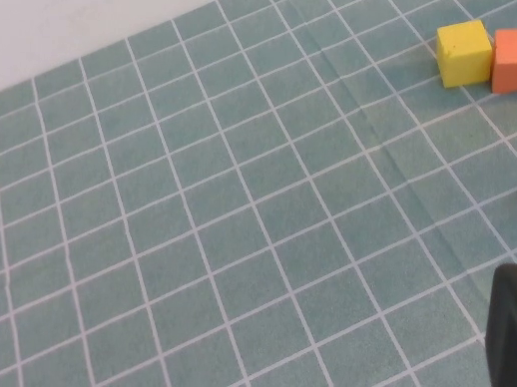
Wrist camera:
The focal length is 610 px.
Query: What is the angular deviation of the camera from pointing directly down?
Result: around 36 deg
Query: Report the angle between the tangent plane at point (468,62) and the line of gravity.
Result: around 2 deg
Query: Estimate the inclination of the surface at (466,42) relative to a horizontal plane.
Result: around 3 deg
